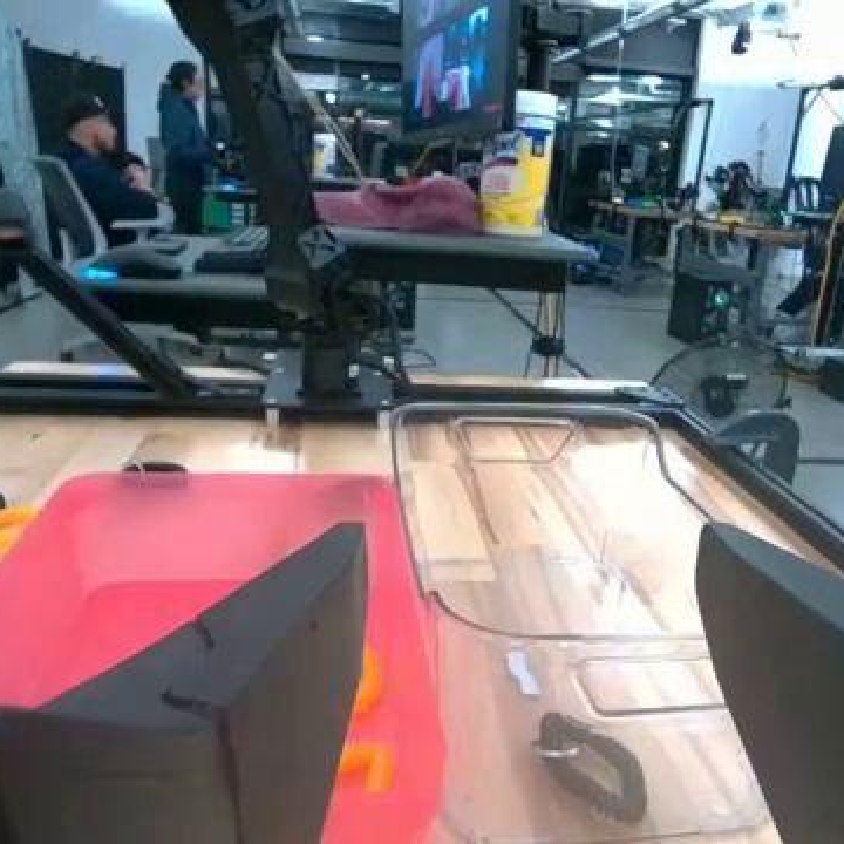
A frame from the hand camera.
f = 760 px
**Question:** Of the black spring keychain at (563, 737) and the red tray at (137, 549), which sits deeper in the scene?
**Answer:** red tray

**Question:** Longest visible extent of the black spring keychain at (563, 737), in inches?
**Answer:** 2.3

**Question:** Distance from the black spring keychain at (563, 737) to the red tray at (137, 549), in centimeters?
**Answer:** 26.5

